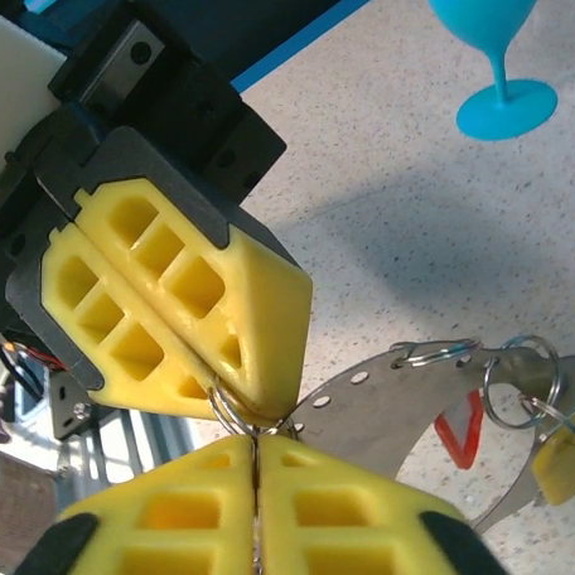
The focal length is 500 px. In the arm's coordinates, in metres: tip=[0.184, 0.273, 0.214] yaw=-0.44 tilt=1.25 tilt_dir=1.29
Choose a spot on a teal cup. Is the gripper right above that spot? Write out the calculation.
Teal cup: at (493, 46)
Where the gripper would land: below the picture
Offset right in the picture ≈ 0.134 m
Offset up in the picture ≈ 0.323 m
Picture right, in the arm's axes = (cos(yaw), sin(yaw)) = (cos(-0.44), sin(-0.44)) = (0.905, -0.426)
Picture up, in the arm's axes = (-sin(yaw), cos(yaw)) = (0.426, 0.905)
Move = offset right × picture right + offset up × picture up = 0.134 × (0.905, -0.426) + 0.323 × (0.426, 0.905) = (0.259, 0.235) m
New position = tip + move = (0.184, 0.273) + (0.259, 0.235) = (0.443, 0.508) m
Length of the move = √(0.259² + 0.235²) = 0.350 m
Lined up (within 0.02 m)? 0.350 ≥ 0.02, so no
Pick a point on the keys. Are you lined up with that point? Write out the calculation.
Keys: at (565, 464)
Where the gripper would land: below the picture
Offset right in the picture ≈ 0.057 m
Offset up in the picture ≈ 0.011 m
Picture right, in the arm's axes = (cos(yaw), sin(yaw)) = (cos(-0.44), sin(-0.44)) = (0.905, -0.426)
Picture up, in the arm's axes = (-sin(yaw), cos(yaw)) = (0.426, 0.905)
Move = offset right × picture right + offset up × picture up = 0.057 × (0.905, -0.426) + 0.011 × (0.426, 0.905) = (0.056, -0.014) m
New position = tip + move = (0.184, 0.273) + (0.056, -0.014) = (0.240, 0.259) m
Length of the move = √(0.056² + (-0.014)²) = 0.058 m
Lined up (within 0.02 m)? 0.058 ≥ 0.02, so no
